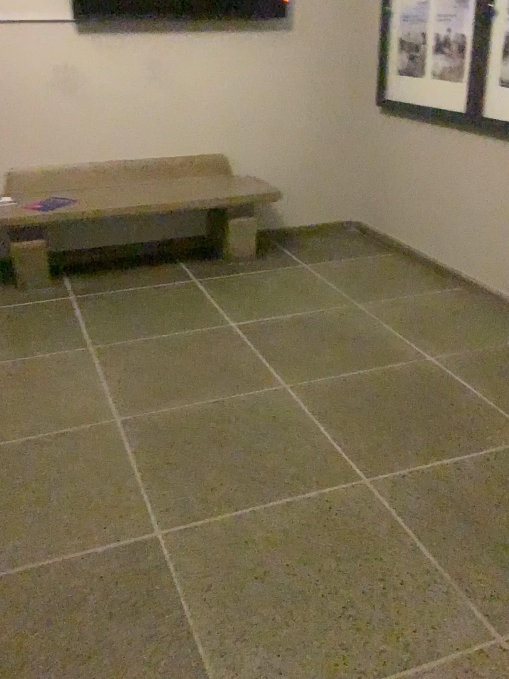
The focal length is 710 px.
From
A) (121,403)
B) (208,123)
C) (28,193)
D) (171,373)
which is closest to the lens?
(121,403)

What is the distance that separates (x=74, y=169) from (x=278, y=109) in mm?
1353

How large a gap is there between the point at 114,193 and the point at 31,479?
7.01 feet

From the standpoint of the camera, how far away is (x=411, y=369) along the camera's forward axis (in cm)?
307

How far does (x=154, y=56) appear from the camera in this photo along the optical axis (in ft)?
13.5

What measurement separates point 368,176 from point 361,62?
29.2 inches

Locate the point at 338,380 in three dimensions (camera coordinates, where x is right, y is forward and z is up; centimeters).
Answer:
(35, 300, -17)

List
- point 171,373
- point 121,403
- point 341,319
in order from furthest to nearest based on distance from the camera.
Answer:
point 341,319 > point 171,373 > point 121,403

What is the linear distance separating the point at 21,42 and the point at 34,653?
10.7ft

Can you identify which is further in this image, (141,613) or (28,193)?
(28,193)

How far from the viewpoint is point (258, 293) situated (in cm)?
393

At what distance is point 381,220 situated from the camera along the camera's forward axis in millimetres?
4749

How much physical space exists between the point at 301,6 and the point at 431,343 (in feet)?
7.76

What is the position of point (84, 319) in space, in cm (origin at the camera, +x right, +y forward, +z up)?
(-87, 362, 10)

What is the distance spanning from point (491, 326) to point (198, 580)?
213 cm

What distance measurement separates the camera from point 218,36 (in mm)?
4188

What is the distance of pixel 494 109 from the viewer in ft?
11.3

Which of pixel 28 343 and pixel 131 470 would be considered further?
pixel 28 343

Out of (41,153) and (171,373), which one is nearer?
(171,373)

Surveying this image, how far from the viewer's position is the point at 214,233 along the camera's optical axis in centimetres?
447

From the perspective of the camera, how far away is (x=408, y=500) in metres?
2.26

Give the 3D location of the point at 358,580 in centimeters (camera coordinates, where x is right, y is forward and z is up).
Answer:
(28, 195, -65)

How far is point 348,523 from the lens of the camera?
85.1 inches
